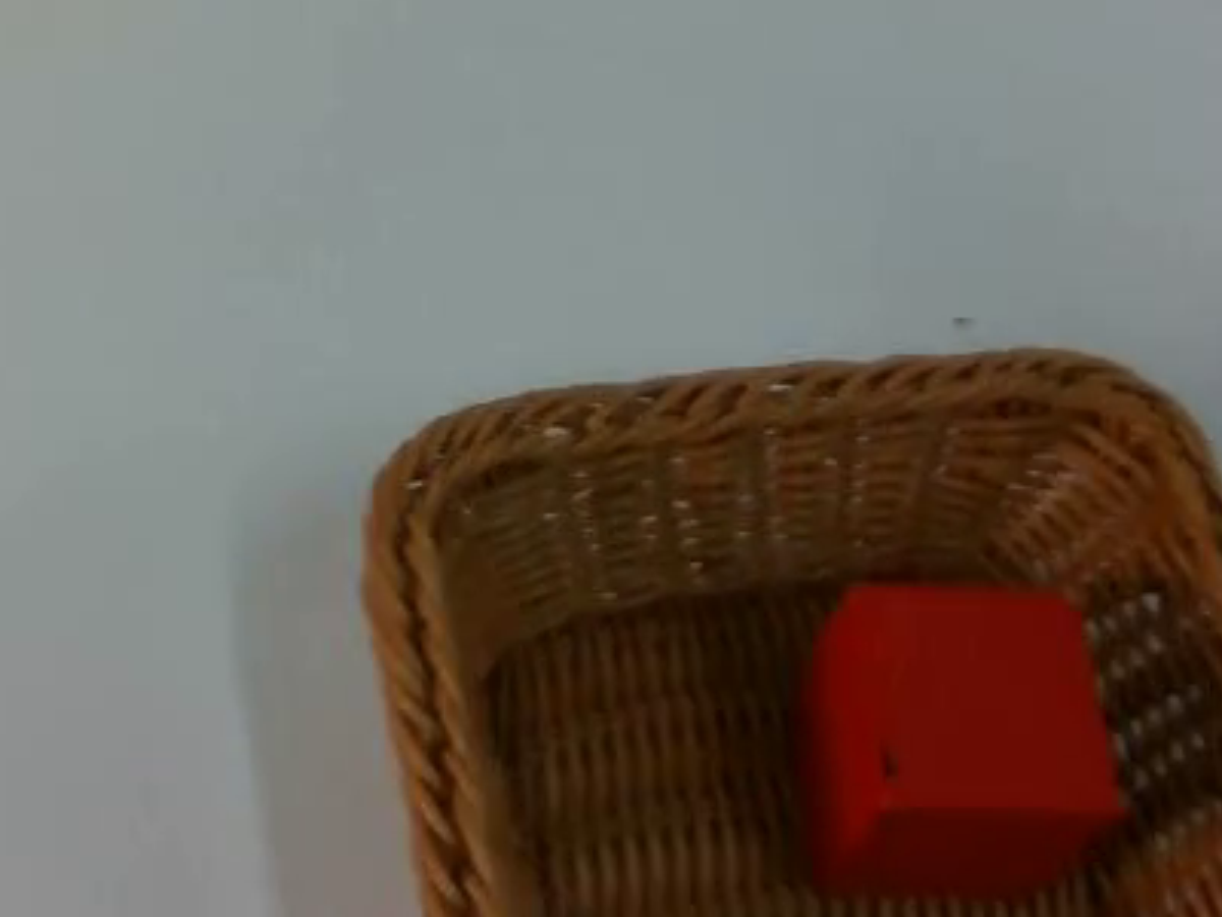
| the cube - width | 2.5 in. |
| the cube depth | 14.4 in. |
